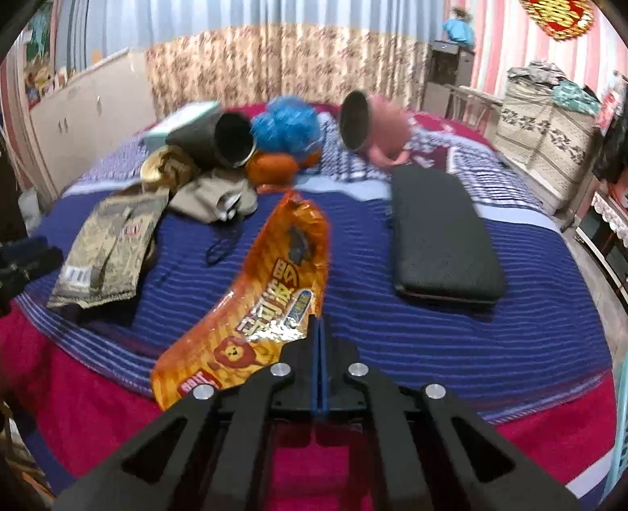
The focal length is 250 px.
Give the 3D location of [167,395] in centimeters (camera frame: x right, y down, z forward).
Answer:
(-6.8, 6.5, 8.7)

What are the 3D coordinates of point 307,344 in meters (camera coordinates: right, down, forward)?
(-0.003, 0.035, 0.093)

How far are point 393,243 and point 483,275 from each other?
67mm

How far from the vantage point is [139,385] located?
0.097 m

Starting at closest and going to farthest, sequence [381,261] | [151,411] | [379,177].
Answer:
[151,411] < [381,261] < [379,177]

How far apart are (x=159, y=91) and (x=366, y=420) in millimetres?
2460

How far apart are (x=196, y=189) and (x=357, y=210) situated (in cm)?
14.1

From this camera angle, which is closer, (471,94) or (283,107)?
(283,107)

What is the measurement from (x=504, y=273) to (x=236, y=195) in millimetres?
221

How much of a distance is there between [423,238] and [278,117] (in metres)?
0.164

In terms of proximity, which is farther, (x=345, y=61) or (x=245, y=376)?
(x=345, y=61)

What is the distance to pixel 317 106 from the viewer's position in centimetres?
35.4

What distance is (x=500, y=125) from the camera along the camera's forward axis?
1337mm

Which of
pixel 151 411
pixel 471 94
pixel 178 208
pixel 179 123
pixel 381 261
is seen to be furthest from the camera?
pixel 471 94

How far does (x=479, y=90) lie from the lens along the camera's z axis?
1.702 meters

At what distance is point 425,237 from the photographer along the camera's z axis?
158 millimetres

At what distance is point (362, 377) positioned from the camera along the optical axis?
0.239 ft

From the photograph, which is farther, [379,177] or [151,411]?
[379,177]

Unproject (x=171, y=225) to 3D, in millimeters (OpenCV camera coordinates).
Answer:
(-122, -26, 187)

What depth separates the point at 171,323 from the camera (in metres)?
0.125

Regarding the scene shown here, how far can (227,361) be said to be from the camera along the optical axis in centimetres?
10.9

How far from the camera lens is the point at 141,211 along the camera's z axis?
0.581ft

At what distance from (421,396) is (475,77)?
2.962 metres
